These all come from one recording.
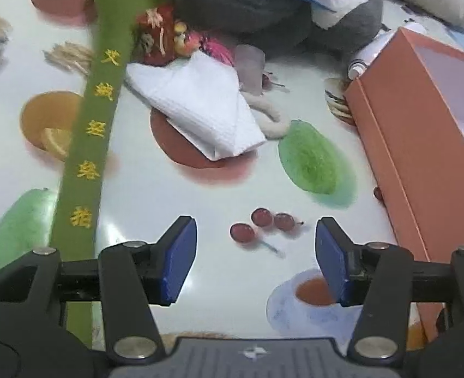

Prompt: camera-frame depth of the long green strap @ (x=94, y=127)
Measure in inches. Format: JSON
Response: {"answer_in": 11.7}

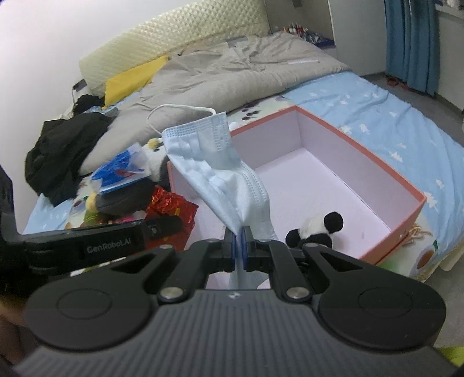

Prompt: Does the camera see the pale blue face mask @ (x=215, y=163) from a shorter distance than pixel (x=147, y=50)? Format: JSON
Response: {"answer": true}

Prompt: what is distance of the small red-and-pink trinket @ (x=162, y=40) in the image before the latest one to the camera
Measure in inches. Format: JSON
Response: {"answer_in": 14.5}

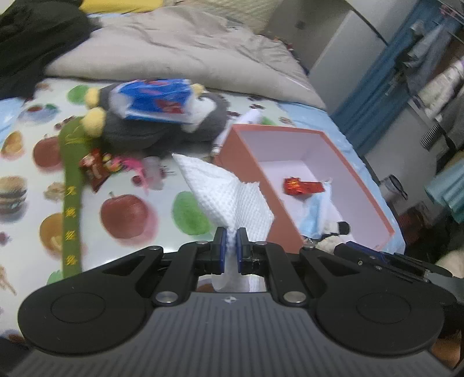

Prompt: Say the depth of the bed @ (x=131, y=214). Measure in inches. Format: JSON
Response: {"answer_in": 13.4}

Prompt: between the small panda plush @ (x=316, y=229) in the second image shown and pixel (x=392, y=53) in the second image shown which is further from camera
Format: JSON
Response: {"answer": "pixel (x=392, y=53) in the second image shown"}

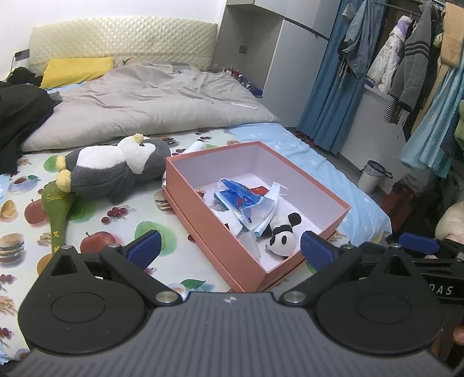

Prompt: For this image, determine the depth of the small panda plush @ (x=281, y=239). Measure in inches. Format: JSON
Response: {"answer_in": 17.4}

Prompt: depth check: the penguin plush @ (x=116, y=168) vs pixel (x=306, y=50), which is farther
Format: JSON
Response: {"answer": "pixel (x=306, y=50)"}

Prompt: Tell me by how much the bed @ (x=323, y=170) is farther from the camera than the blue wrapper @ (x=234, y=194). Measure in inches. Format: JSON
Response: {"answer_in": 12.8}

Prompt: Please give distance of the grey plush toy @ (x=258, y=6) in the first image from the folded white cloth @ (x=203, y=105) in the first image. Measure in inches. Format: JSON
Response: {"answer_in": 4.9}

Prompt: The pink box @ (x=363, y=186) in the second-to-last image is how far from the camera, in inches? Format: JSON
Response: {"answer_in": 18.8}

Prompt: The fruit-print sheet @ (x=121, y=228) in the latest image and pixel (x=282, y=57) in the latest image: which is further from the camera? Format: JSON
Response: {"answer": "pixel (x=282, y=57) in the latest image"}

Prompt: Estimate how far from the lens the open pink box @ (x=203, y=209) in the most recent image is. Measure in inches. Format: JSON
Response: {"answer_in": 15.6}

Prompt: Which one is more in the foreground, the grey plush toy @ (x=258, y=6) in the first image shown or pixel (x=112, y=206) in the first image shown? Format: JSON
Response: {"answer": "pixel (x=112, y=206) in the first image shown"}

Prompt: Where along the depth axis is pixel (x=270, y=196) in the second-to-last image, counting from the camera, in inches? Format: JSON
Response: {"answer_in": 13.1}

